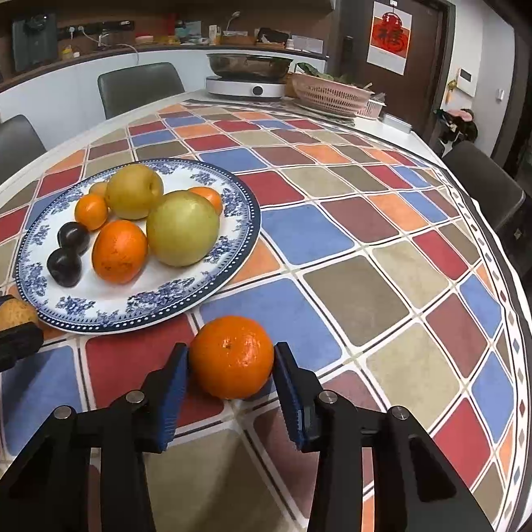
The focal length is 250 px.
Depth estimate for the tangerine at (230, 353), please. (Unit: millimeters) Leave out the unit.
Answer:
104
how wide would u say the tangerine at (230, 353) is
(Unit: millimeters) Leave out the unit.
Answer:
38
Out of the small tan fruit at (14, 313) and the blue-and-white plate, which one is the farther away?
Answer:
blue-and-white plate
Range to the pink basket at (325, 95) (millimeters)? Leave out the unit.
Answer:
475
